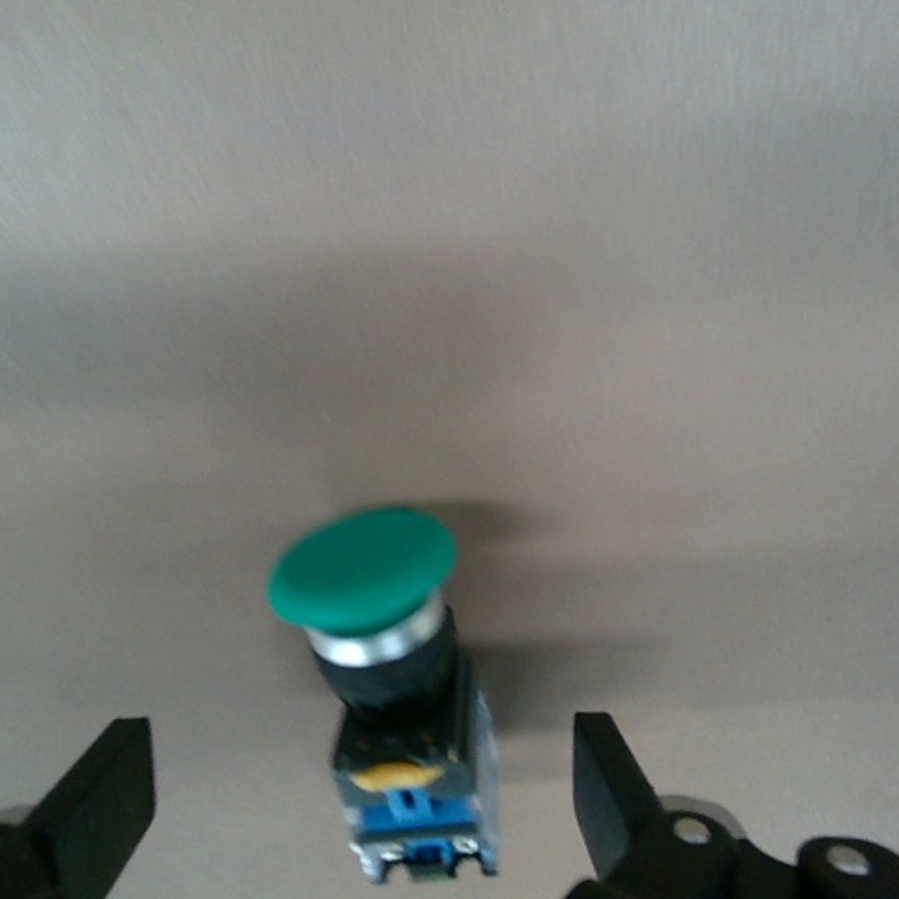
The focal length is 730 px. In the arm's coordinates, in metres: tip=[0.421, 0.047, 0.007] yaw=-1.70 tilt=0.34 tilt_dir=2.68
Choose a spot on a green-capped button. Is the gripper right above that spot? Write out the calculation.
Green-capped button: at (379, 705)
Spot straight below the gripper: (366, 732)
Gap right in the picture ≈ 0.006 m
Gap up in the picture ≈ 0.019 m
Picture right, in the arm's axes = (cos(yaw), sin(yaw)) = (cos(-1.70), sin(-1.70)) = (-0.129, -0.992)
Picture up, in the arm's axes = (-sin(yaw), cos(yaw)) = (0.992, -0.129)
Move = gap right × picture right + gap up × picture up = 0.006 × (-0.129, -0.992) + 0.019 × (0.992, -0.129) = (0.018, -0.008) m
Goal = tip + move = (0.421, 0.047) + (0.018, -0.008) = (0.439, 0.039) m
Length of the move = √(0.018² + (-0.008)²) = 0.01970 m
Lined up (within 0.02 m)? 0.01970 < 0.02, so yes
